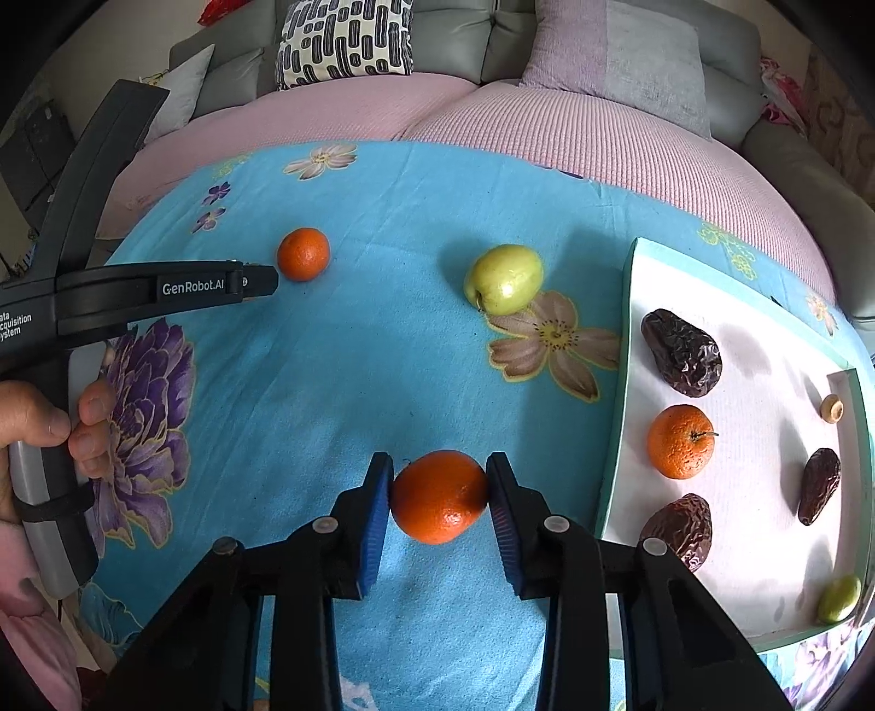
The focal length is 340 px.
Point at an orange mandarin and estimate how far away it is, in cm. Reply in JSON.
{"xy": [439, 495], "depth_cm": 10.4}
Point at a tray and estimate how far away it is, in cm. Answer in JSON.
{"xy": [616, 438], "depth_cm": 13.0}
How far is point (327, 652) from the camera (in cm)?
4.3
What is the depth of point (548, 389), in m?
0.167
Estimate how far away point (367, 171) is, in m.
0.279
